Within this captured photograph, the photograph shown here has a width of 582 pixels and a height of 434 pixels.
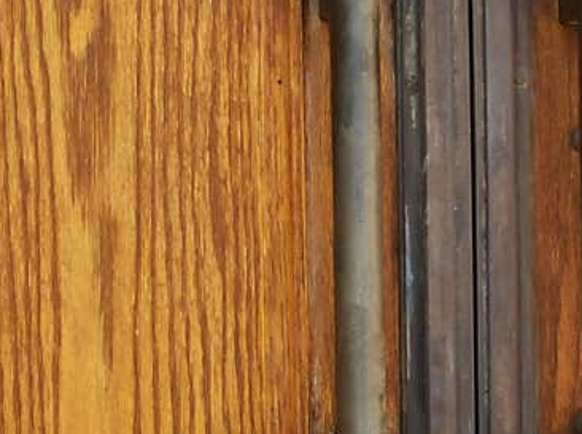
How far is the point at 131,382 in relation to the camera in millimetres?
500

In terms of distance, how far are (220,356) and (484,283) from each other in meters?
0.14

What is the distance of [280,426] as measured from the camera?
506 mm

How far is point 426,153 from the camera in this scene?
0.51 m

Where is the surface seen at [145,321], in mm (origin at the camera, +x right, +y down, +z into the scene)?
(-76, 55, 500)

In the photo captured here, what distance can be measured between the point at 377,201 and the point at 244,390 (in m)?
0.12

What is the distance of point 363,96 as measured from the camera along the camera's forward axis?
1.58 feet

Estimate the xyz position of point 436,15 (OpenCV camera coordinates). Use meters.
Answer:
(0.07, -0.10, 0.51)

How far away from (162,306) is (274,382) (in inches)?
2.8

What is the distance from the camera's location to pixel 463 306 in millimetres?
510

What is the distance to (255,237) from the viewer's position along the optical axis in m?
0.50

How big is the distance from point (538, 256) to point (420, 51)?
0.40 feet

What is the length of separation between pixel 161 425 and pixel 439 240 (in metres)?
0.17

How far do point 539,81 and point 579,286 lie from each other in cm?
11

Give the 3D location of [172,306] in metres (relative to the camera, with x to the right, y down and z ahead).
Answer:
(-0.06, 0.05, 0.50)

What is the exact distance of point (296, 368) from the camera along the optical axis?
507 millimetres

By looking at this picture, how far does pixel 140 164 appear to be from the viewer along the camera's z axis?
1.64 feet

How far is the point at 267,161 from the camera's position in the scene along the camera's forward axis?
1.66 feet
